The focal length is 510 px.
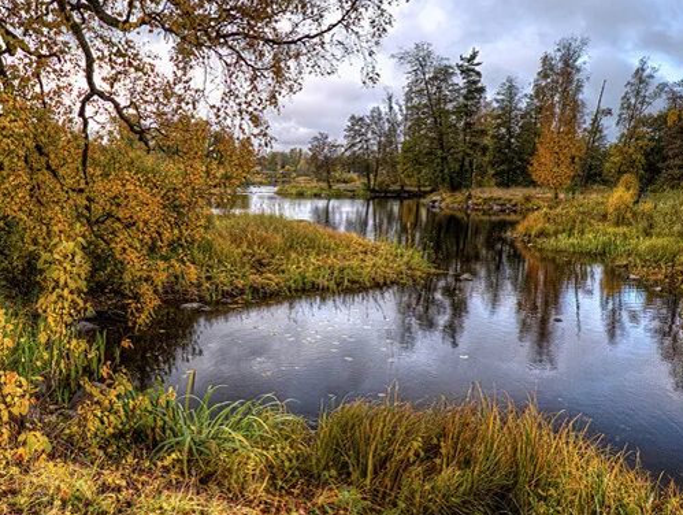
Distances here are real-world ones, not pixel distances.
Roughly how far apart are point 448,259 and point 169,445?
16.2 m

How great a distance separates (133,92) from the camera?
6.62 m

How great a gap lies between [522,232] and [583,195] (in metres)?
14.8

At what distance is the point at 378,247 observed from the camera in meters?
18.4

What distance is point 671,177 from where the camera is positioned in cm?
3827

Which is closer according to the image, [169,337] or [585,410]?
[585,410]

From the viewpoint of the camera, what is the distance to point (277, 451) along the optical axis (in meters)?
5.22

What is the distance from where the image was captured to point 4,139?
6048 millimetres

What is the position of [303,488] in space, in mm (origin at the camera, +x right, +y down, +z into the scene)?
(-366, 2193, 4904)

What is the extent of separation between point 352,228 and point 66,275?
79.1ft

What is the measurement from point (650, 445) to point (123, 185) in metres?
7.76

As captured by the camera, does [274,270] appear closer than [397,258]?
Yes

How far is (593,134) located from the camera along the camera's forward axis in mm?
38501

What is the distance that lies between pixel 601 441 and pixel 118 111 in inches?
299

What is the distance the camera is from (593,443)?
6515 mm

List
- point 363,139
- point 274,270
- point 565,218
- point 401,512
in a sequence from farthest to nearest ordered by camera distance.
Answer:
point 363,139
point 565,218
point 274,270
point 401,512

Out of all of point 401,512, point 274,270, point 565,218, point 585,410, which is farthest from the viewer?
point 565,218

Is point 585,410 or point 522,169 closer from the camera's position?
point 585,410

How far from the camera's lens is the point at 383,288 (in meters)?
15.1

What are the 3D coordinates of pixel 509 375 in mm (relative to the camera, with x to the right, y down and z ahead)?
(2944, 2070, 9028)

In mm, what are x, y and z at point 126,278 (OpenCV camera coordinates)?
(-3355, 330, 7963)

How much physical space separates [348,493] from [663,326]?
10.6 metres

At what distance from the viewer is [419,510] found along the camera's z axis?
4.66m
